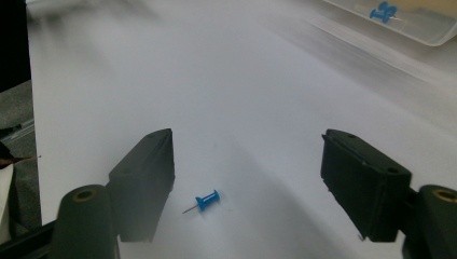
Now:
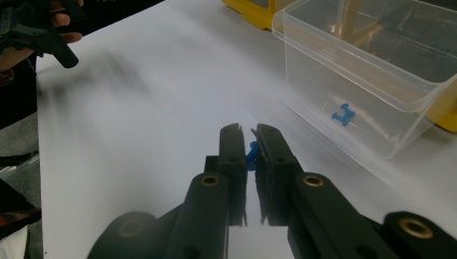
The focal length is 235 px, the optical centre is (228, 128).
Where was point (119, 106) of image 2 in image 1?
[123, 29]
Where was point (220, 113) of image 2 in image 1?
[238, 32]
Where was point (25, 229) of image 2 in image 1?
[10, 166]
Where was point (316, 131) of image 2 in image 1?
[346, 43]
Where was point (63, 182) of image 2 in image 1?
[59, 95]
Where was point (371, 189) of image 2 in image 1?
[413, 88]
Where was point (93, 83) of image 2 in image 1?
[92, 12]
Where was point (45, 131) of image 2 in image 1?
[38, 52]
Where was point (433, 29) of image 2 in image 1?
out of view
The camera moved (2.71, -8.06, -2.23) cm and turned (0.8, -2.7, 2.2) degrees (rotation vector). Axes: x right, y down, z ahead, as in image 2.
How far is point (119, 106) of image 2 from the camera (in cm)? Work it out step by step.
In image 1: (123, 29)
Lens distortion: small
With the camera's turn undone = (123, 29) rotated by (-0.8, 2.7, -2.2) degrees = (133, 39)
Parallax in y = 39 − 106 = -67 px
Pixels from centre = 39 − 128 = -89 px
Depth = (focal length × move down − pixels from centre × move ahead) ÷ parallax = (235 × (-8.06) − (-89) × (-2.23)) ÷ (-67) = (-1894.1 − 198.47) ÷ (-67) = -2092.57 ÷ (-67) = 31.2 cm
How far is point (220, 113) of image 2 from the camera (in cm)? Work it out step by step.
In image 1: (238, 32)
Lens distortion: small
With the camera's turn undone = (238, 32) rotated by (-0.8, 2.7, -2.2) degrees = (245, 35)
Parallax in y = 35 − 113 = -78 px
Pixels from centre = 35 − 128 = -93 px
Depth = (focal length × move down − pixels from centre × move ahead) ÷ parallax = (235 × (-8.06) − (-93) × (-2.23)) ÷ (-78) = (-1894.1 − 207.39) ÷ (-78) = -2101.49 ÷ (-78) = 26.9 cm
